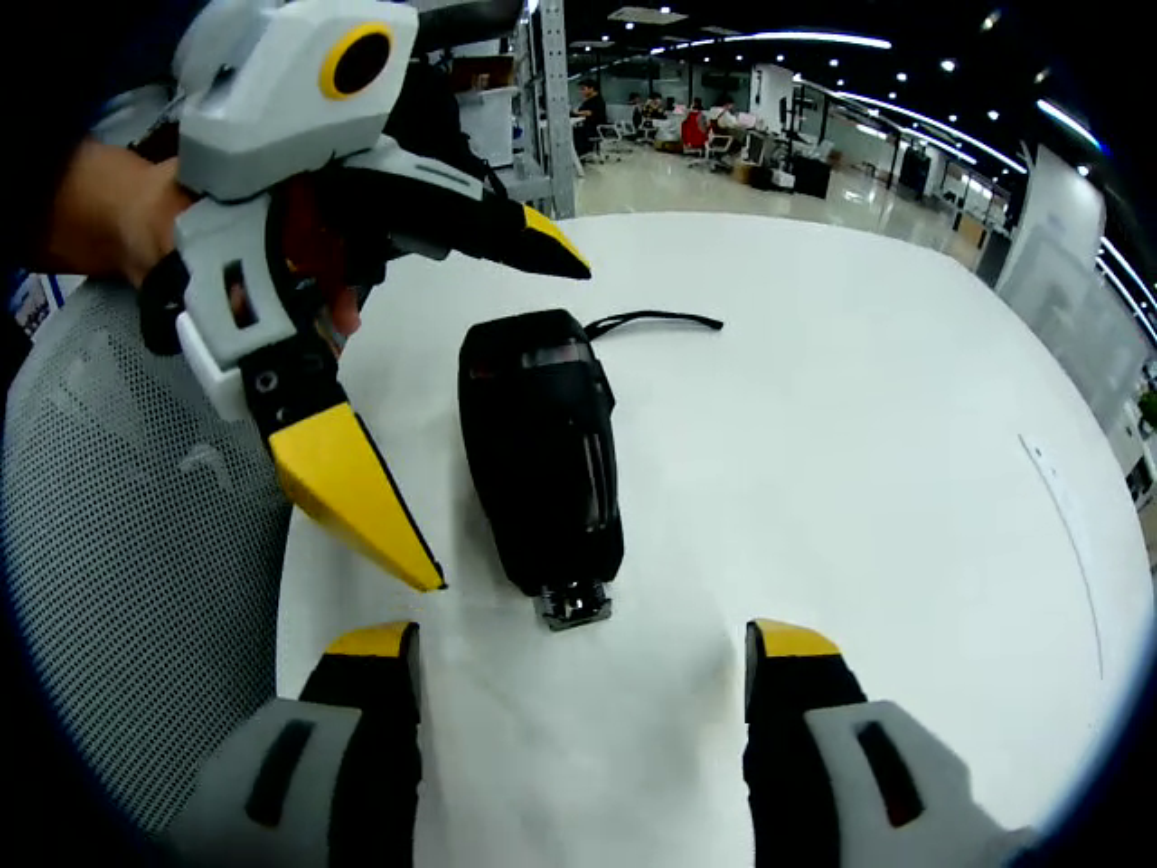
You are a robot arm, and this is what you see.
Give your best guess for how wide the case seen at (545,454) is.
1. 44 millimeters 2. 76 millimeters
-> 1. 44 millimeters
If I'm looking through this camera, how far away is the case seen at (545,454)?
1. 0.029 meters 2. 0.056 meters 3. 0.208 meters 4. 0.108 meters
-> 4. 0.108 meters
